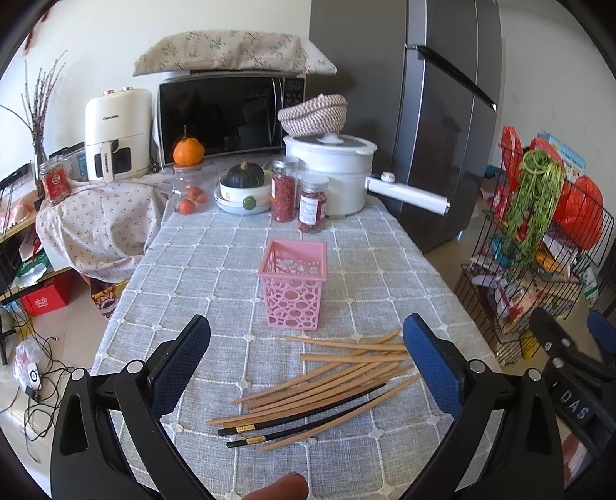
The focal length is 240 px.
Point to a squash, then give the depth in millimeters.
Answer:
(244, 175), 542 millimeters

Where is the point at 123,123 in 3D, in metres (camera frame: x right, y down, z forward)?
(-0.526, -0.364, 0.445)

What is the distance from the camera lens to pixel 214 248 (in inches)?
17.75

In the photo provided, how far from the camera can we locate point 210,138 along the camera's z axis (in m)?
0.58

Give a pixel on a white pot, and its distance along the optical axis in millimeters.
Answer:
[335,173], 499 millimeters

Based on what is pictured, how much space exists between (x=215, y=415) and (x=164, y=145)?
63.6 centimetres

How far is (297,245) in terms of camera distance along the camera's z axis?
0.32 meters

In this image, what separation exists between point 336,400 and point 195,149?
0.57m

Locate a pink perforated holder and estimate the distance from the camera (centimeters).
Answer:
[295, 287], 26.8 centimeters

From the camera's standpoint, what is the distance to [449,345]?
77 mm

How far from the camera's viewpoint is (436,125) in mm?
580

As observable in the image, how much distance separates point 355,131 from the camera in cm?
74.8

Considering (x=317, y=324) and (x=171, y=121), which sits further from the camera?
(x=171, y=121)

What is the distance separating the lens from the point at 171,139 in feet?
1.70

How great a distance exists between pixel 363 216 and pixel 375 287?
0.26m

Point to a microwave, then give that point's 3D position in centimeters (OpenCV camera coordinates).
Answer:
[227,115], at (-22.8, -38.7, 56.9)

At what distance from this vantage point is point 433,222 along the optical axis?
0.87 metres

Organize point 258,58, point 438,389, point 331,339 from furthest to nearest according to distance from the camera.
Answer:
point 258,58 > point 331,339 > point 438,389

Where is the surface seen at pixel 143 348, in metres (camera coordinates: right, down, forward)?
(-0.228, 0.134, 0.250)

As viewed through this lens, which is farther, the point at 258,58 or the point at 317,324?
the point at 258,58

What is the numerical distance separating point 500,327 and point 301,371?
0.49m
